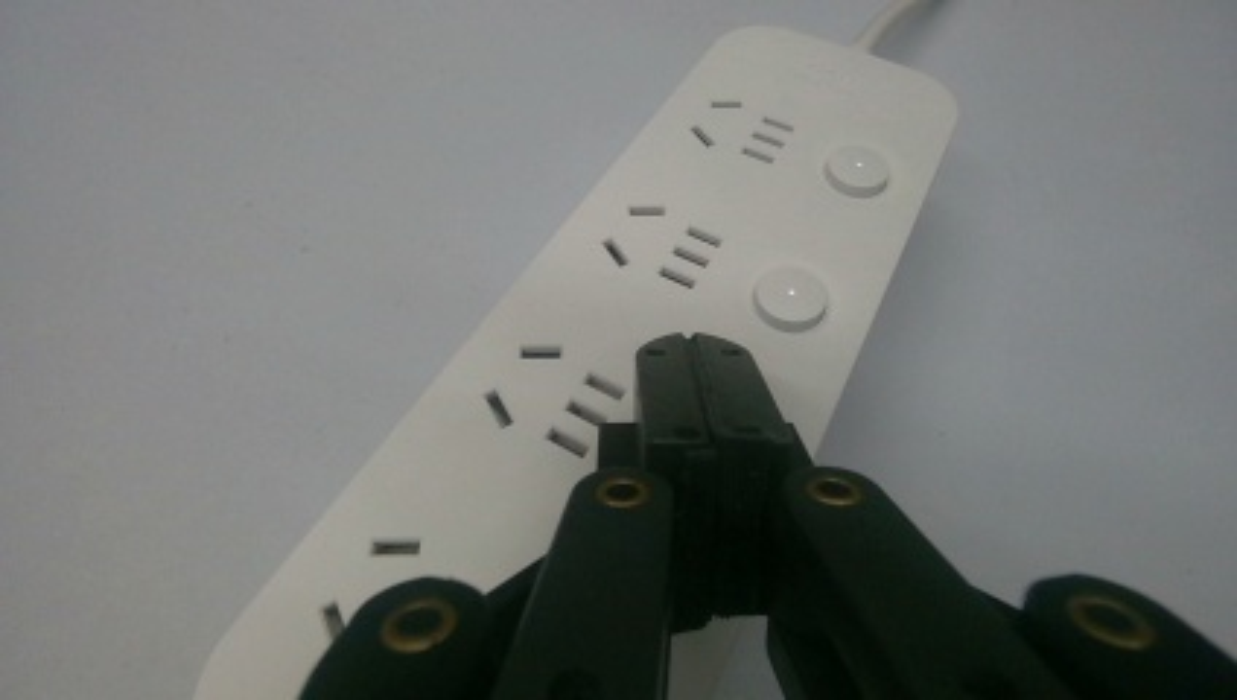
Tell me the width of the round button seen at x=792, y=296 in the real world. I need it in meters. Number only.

0.013

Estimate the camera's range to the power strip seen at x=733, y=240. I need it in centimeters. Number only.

13.7

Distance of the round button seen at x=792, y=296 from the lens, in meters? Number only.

0.126

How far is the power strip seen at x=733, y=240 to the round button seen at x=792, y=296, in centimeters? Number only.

1.9

